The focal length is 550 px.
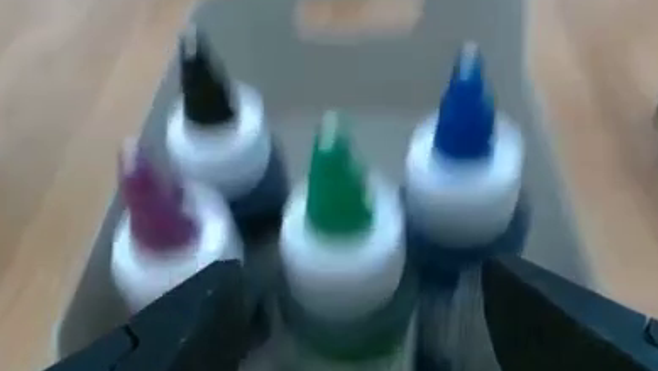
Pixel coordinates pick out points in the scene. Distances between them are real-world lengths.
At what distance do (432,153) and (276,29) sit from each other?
14.6 centimetres

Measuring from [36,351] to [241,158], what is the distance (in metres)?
0.14

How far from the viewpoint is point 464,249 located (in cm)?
14.5

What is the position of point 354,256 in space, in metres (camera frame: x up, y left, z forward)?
(-0.016, -0.006, 0.122)

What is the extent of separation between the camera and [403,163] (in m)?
0.27

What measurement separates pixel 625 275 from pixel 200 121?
17.4cm

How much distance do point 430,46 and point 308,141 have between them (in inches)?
3.00

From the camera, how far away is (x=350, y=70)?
0.28 metres

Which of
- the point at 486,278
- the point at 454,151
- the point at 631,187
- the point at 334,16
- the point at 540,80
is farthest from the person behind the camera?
the point at 334,16

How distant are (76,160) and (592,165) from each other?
0.26 metres

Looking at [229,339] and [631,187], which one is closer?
[229,339]

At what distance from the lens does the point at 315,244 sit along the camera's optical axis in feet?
0.41

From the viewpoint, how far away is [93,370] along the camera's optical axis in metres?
0.06

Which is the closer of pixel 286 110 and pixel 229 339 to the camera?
pixel 229 339

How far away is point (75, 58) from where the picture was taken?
0.37 m

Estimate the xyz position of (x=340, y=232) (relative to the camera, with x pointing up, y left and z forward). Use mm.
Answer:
(-11, -3, 123)

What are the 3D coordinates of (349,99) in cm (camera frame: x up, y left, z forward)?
(4.5, -1.0, 28.8)

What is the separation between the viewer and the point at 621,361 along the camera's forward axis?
0.223 feet

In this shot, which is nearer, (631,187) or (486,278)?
(486,278)

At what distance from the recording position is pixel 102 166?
290 millimetres

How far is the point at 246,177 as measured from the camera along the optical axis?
0.15 meters

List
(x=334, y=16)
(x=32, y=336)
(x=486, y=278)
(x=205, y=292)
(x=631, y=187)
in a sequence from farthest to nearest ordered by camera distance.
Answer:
(x=334, y=16) > (x=631, y=187) > (x=32, y=336) > (x=486, y=278) > (x=205, y=292)

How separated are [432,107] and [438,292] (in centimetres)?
15.5
